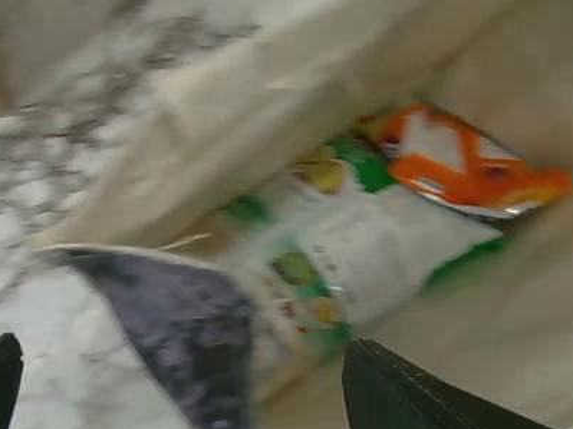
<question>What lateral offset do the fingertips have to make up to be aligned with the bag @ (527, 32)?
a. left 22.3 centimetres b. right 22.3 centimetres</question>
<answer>b.</answer>
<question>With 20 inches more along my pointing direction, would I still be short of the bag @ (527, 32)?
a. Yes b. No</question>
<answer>b.</answer>
